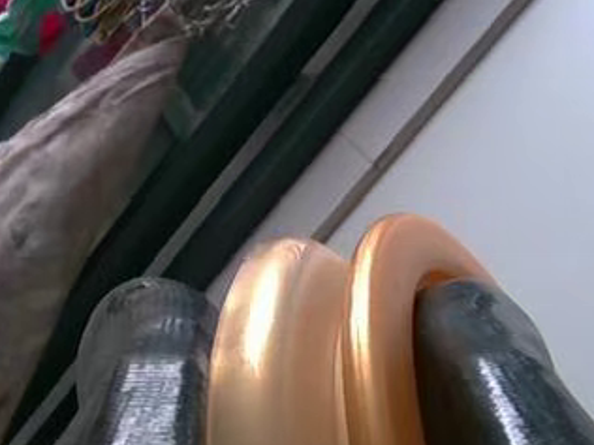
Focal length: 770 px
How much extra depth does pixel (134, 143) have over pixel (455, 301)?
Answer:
0.665 m.
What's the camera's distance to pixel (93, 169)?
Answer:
0.737 m.
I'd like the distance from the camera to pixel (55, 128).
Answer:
0.765 m.
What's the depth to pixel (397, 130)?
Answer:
0.704 m.
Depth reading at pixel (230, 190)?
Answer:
0.789 m.
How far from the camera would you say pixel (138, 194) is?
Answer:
0.769 m.
